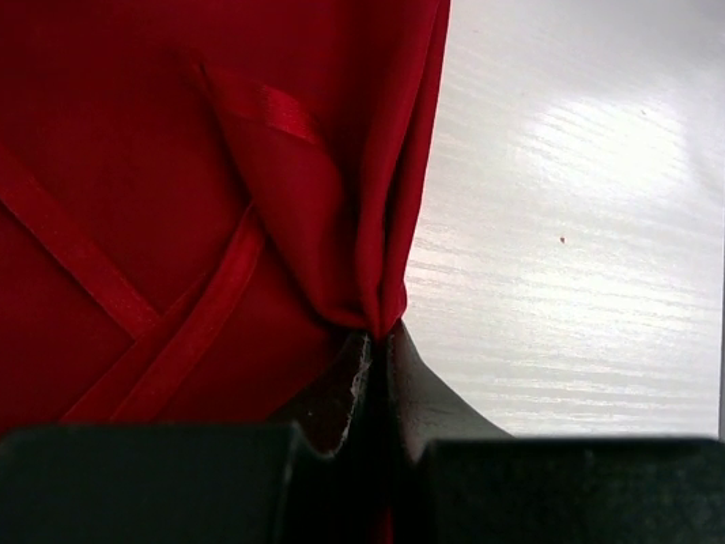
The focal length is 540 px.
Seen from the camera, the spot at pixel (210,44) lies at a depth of 14 centimetres.
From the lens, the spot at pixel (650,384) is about 20 centimetres away.
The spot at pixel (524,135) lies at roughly 18 centimetres from the camera.
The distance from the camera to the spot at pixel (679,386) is 21 centimetres.
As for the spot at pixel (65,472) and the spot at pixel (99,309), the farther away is the spot at pixel (99,309).
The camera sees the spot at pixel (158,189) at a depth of 13 centimetres.
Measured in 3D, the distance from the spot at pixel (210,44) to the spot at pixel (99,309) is 7 centimetres.
